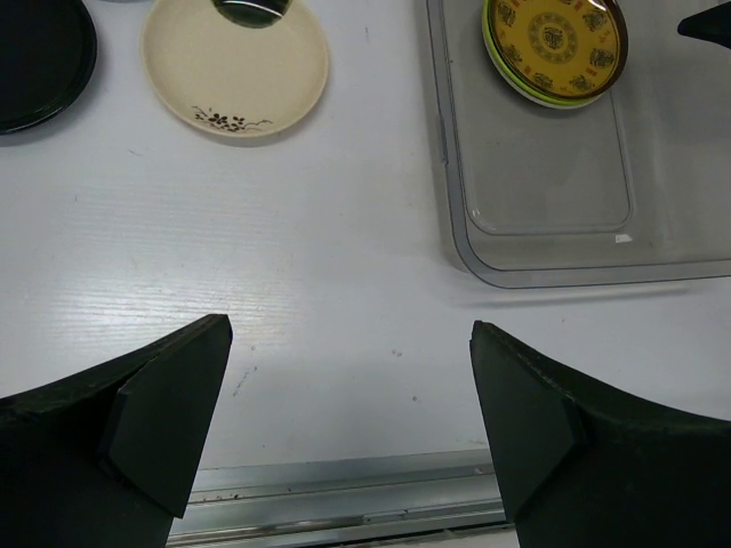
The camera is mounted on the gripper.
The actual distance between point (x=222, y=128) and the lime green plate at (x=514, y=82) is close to 27 cm.
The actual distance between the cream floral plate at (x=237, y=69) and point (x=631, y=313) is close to 43 cm.
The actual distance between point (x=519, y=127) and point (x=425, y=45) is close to 12 cm.
